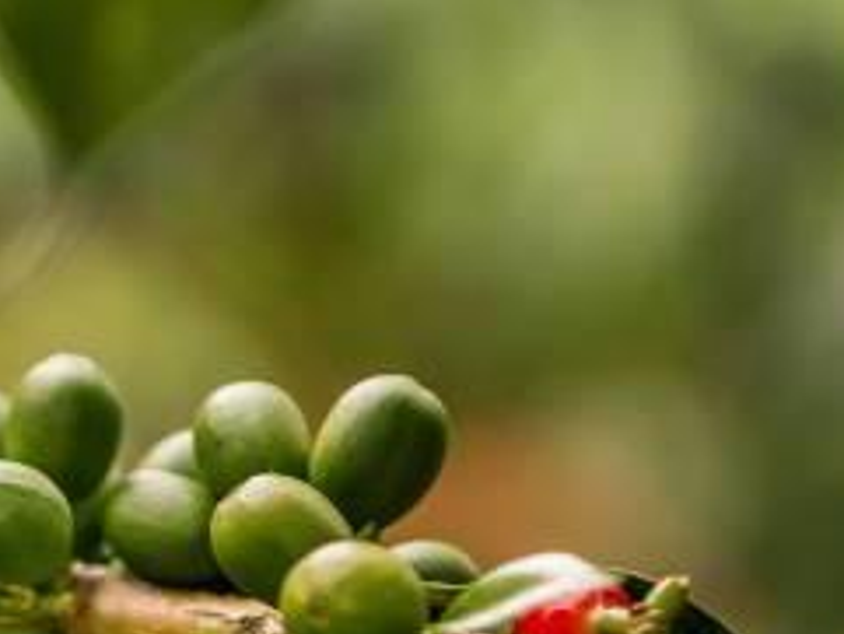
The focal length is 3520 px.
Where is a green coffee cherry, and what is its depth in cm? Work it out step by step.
Pixel: (379, 450)
Edge pixels: (341, 509), (422, 387)
Apparent size = √((422 − 341)² + (509 − 387)²) = 146 px
Actual size ≈ 1.5 cm
Distance from the camera = focal length × actual size / apparent size = 3520 × 1.5 / 146 = 36.2 cm
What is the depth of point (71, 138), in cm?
38.1
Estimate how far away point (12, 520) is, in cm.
34.6
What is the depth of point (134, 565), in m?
0.36
